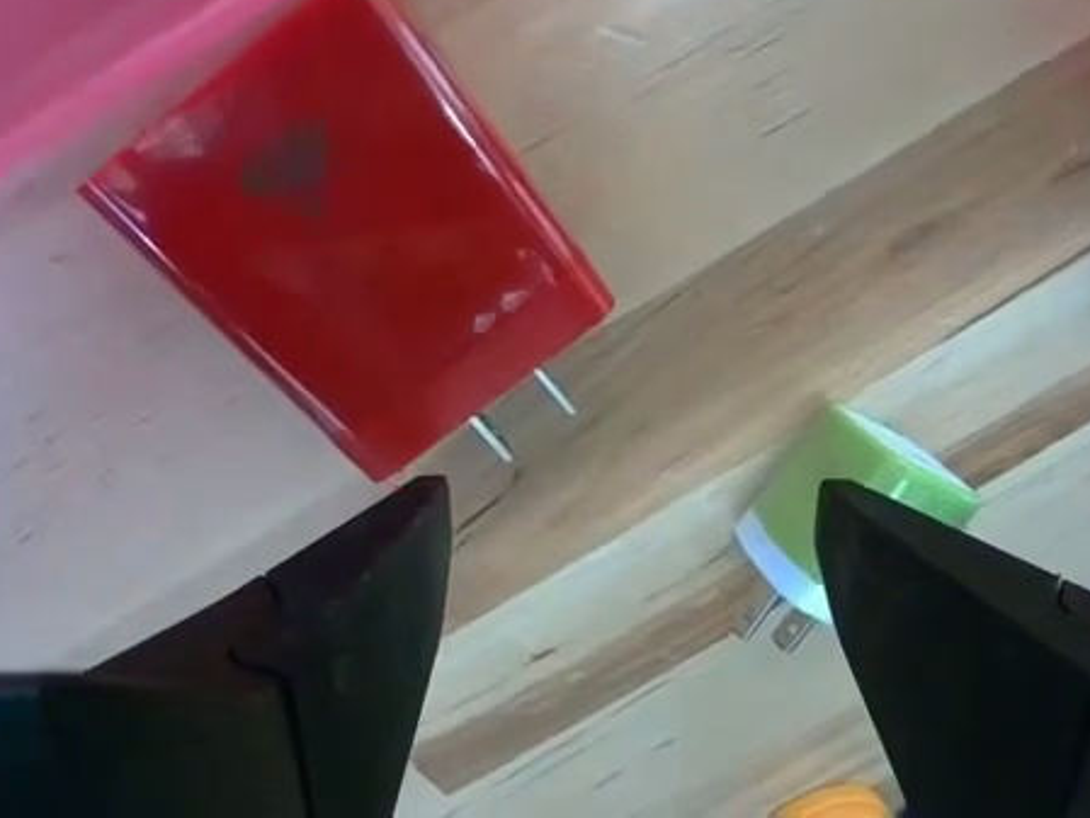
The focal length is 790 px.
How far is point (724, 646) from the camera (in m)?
0.189
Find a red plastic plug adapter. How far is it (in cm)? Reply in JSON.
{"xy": [324, 197], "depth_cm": 9.8}
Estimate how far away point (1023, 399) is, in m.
0.176
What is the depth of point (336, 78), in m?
0.092
